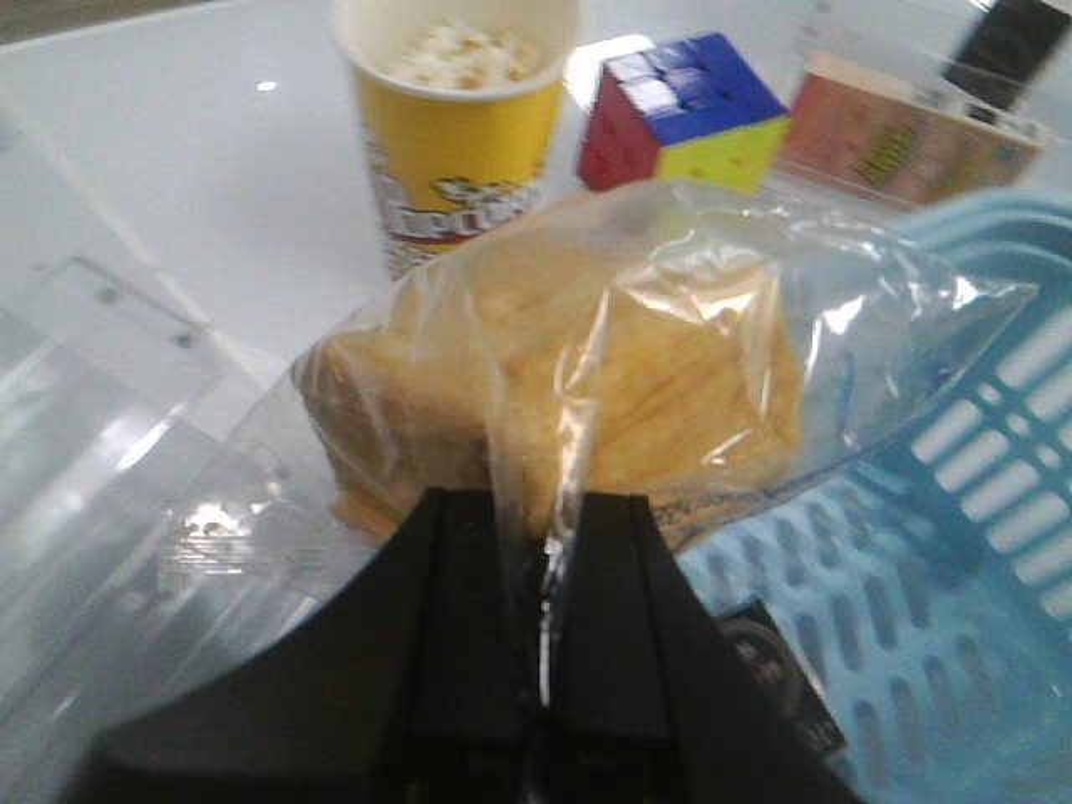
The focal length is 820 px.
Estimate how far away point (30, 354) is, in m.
0.48
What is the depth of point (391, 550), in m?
0.10
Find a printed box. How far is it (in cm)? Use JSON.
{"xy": [888, 141], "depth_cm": 54.3}
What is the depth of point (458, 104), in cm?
36.4
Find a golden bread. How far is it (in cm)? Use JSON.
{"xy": [570, 384], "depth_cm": 12.0}
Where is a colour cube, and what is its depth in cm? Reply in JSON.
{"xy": [679, 111], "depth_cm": 48.9}
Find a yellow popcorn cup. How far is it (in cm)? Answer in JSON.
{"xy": [453, 118], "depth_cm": 37.3}
